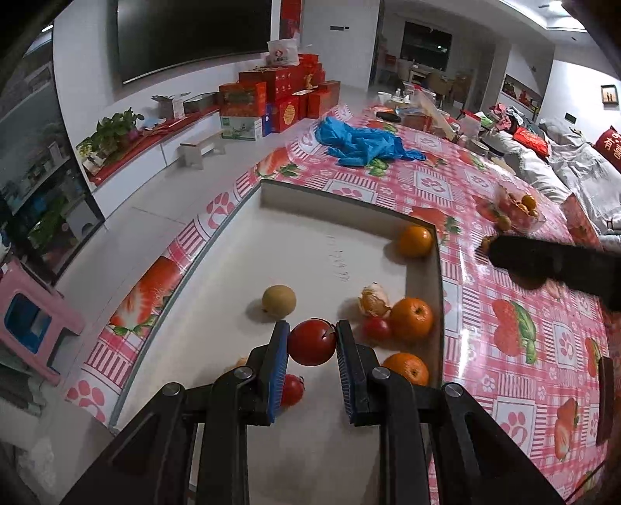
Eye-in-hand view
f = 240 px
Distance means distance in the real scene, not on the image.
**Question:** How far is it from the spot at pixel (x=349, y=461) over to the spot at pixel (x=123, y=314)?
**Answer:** 21.4 cm

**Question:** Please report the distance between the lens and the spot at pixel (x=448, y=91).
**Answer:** 310.3 cm

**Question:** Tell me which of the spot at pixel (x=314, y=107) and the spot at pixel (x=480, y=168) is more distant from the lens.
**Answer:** The spot at pixel (x=314, y=107)

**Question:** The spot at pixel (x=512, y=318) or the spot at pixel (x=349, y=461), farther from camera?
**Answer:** The spot at pixel (x=512, y=318)

